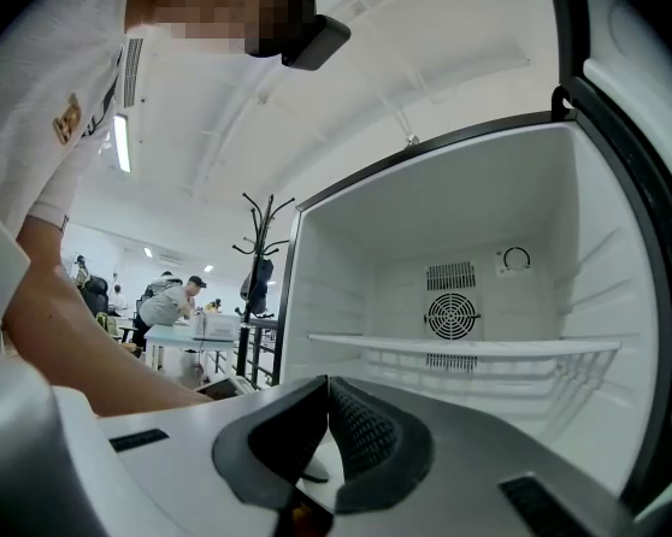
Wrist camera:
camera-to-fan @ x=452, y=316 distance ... 296 mm
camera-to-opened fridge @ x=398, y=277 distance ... 386 mm
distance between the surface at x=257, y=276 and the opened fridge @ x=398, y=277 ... 800 mm
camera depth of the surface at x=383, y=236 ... 332 mm
